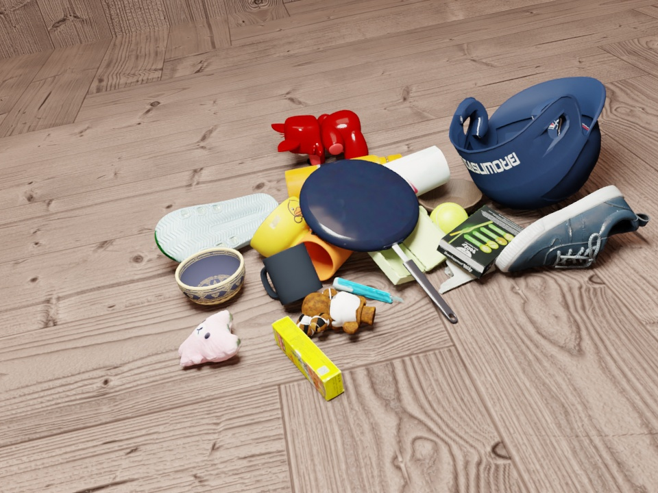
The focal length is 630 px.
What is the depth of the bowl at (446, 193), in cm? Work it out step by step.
Edge pixels: (418, 196), (482, 196)
Actual size ≈ 11.8 cm
Size in pixels = 482 - 418 = 64 px
Distance from the camera = focal length × actual size / size in pixels = 630 × 11.8 / 64 = 116.2 cm
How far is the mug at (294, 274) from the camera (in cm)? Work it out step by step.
Edge pixels: (263, 287), (313, 265)
Actual size ≈ 8.6 cm
Size in pixels = √((313 - 263)² + (287 - 265)²) = 55 px
Distance from the camera = focal length × actual size / size in pixels = 630 × 8.6 / 55 = 98.5 cm
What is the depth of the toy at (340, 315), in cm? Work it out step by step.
Edge pixels: (299, 316), (375, 311)
Actual size ≈ 11.2 cm
Size in pixels = √((375 - 299)² + (316 - 311)²) = 76 px
Distance from the camera = focal length × actual size / size in pixels = 630 × 11.2 / 76 = 92.8 cm
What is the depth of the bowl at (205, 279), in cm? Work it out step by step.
Edge pixels: (175, 276), (244, 276)
Actual size ≈ 11.5 cm
Size in pixels = 244 - 175 = 69 px
Distance from the camera = focal length × actual size / size in pixels = 630 × 11.5 / 69 = 105.0 cm
